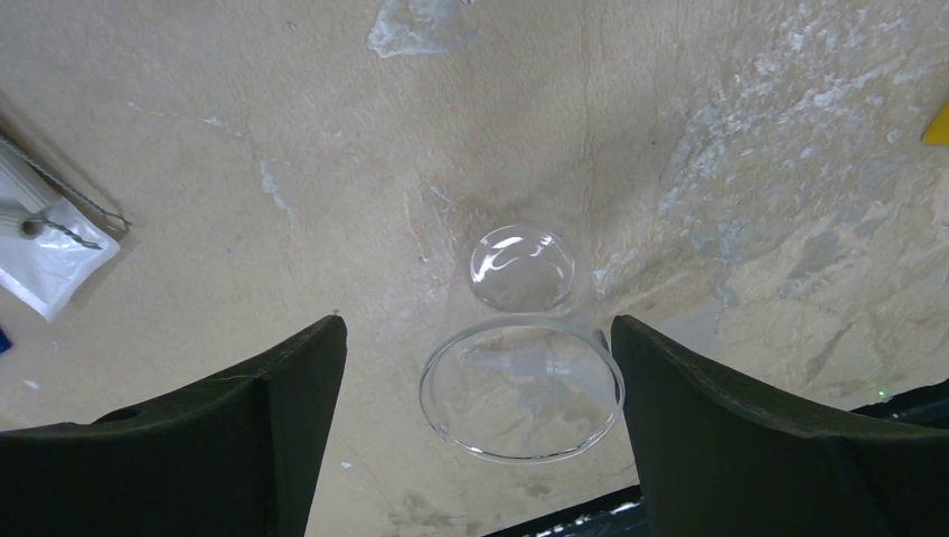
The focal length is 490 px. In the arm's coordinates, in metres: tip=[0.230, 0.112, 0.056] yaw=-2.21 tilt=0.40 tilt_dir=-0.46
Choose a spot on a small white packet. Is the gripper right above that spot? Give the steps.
Small white packet: pixel (47, 263)
Where the gripper would land: (488, 254)
Gap right in the picture ≈ -0.183 m
Gap up in the picture ≈ -0.007 m
Picture right, in the arm's axes = (cos(yaw), sin(yaw)) = (cos(-2.21), sin(-2.21)) = (-0.597, -0.803)
Picture up, in the arm's axes = (-sin(yaw), cos(yaw)) = (0.803, -0.597)
Move = gap right · picture right + gap up · picture up = -0.183 · (-0.597, -0.803) + (-0.007) · (0.803, -0.597) = (0.104, 0.151) m
Target = tip + move = (0.230, 0.112) + (0.104, 0.151) = (0.334, 0.263) m
Distance to move = √(0.104² + 0.151²) = 0.183 m
Lined up (within 0.02 m)? 0.183 ≥ 0.02, so no
